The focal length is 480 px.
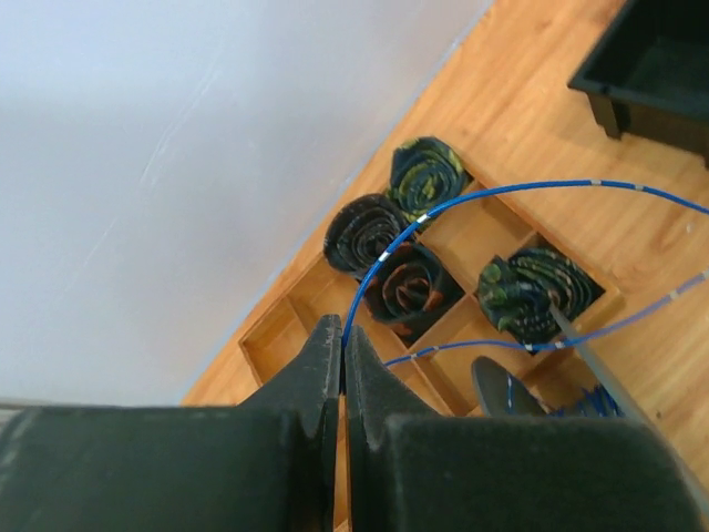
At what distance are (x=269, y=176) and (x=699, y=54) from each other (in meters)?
0.451

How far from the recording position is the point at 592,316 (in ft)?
1.272

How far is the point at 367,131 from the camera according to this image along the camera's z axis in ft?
2.037

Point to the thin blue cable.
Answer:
(533,186)

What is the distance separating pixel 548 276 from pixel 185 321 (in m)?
0.455

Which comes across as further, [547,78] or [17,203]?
[547,78]

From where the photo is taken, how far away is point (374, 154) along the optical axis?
640mm

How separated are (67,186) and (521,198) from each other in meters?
0.454

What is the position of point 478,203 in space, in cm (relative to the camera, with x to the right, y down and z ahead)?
(13.0, -6.6, 50.9)

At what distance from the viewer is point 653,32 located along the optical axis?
46.2 centimetres

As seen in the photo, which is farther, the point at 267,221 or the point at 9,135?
the point at 267,221

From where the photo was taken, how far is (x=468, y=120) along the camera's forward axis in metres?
0.573

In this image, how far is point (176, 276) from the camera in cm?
58.4

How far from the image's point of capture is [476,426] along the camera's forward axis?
0.034 meters

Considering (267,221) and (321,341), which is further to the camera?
(267,221)

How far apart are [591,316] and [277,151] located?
1.232 feet

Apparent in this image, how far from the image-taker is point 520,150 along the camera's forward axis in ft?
1.715

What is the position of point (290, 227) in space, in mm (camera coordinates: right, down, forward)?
(-85, -51, 642)
